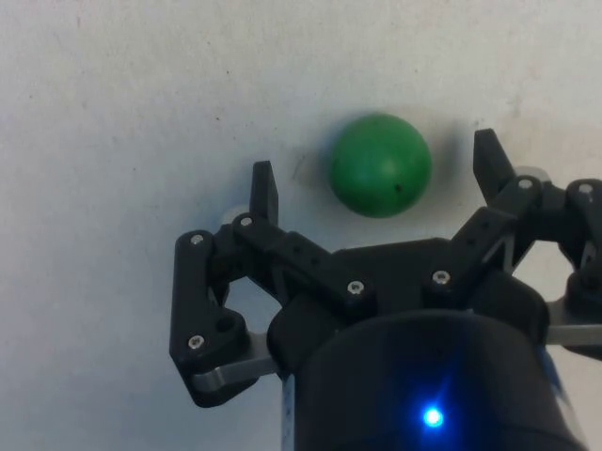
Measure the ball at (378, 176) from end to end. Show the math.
Physical size: about 4.1 cm
Edge pixels: (372, 216), (389, 115)
Size in the image = sqrt((389 - 372)^2 + (216 - 115)^2) = 102 px
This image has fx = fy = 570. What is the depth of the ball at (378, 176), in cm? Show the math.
Depth = focal length * physical size / size in the image = 570 * 4.1 / 102 = 22.9 cm
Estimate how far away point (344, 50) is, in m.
0.229
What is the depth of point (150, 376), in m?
0.351
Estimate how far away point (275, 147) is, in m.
0.255
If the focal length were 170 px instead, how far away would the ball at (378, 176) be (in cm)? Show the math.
Depth = focal length * physical size / size in the image = 170 * 4.1 / 102 = 6.8 cm
